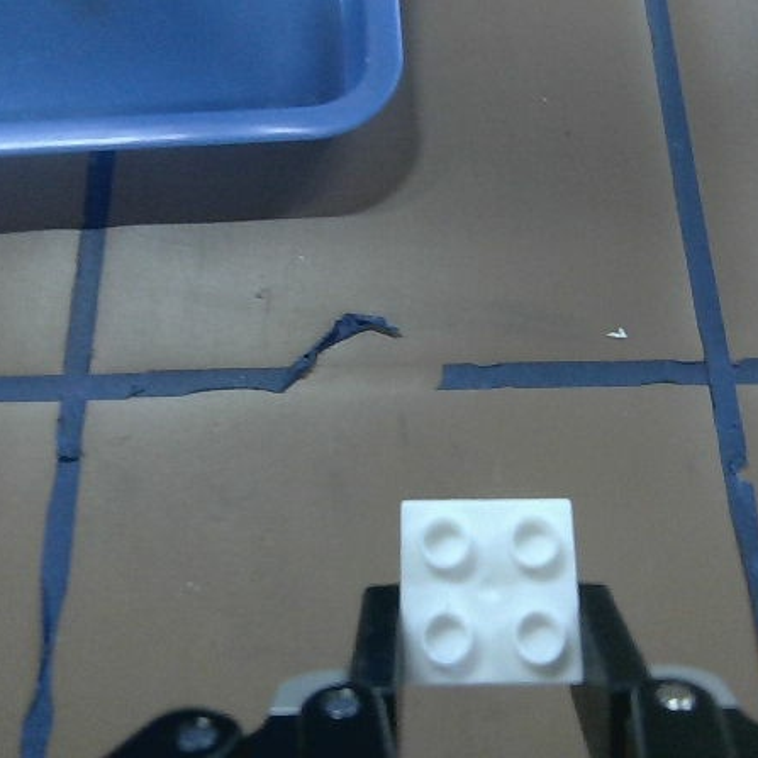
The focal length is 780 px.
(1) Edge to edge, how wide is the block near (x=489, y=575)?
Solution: About 0.033 meters, judging by the image.
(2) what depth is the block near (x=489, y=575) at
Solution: Looks like 0.147 meters.
